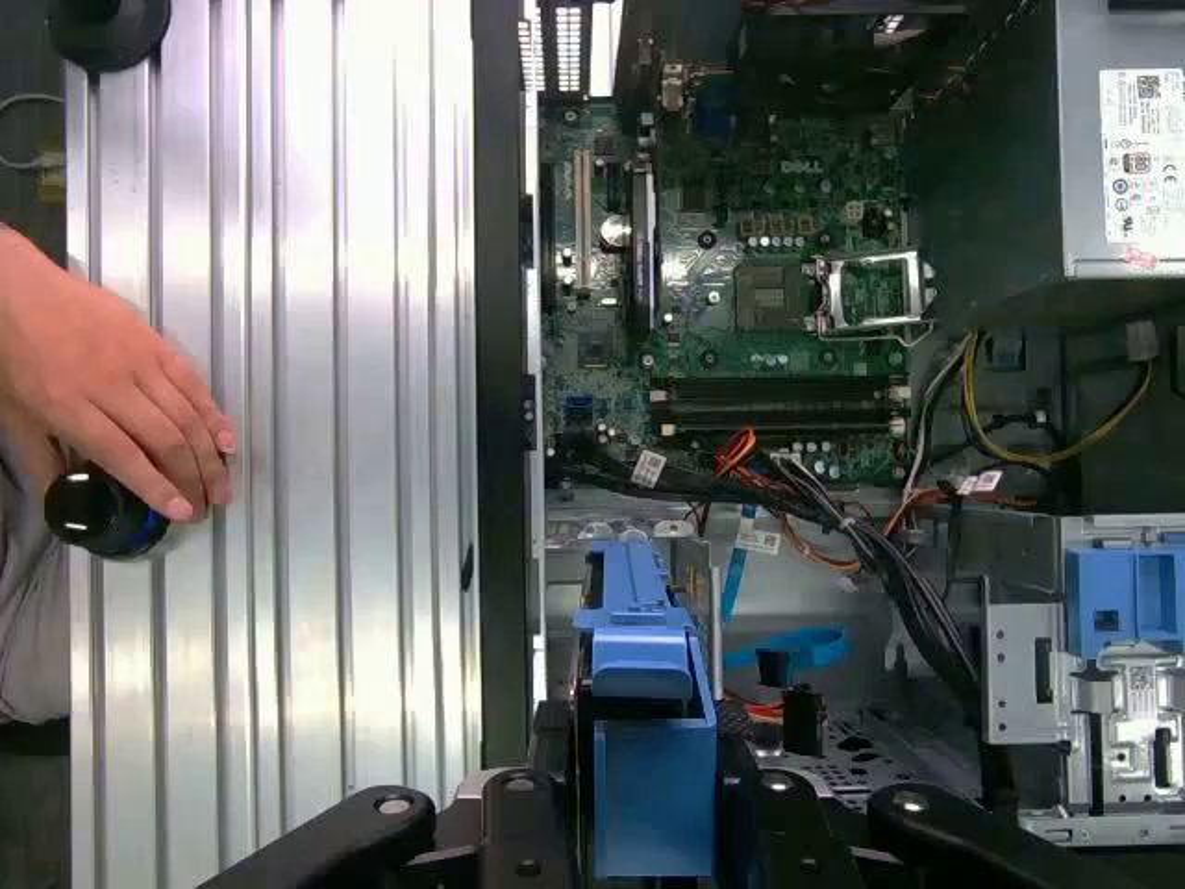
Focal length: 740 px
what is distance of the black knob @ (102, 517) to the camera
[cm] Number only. 41.4
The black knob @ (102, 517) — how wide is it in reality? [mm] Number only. 41
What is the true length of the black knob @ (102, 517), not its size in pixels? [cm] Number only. 6.4
